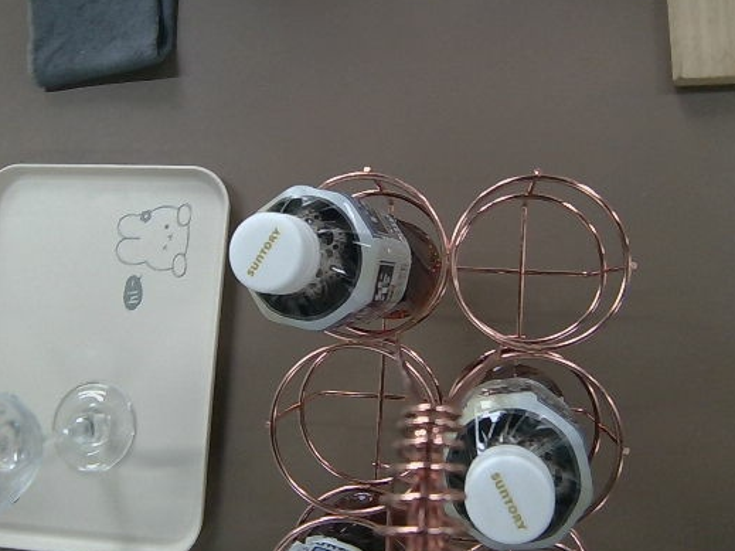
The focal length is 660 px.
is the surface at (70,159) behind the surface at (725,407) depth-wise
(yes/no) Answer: yes
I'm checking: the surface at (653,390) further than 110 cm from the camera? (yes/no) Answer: no
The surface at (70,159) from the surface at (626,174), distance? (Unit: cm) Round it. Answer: about 46 cm
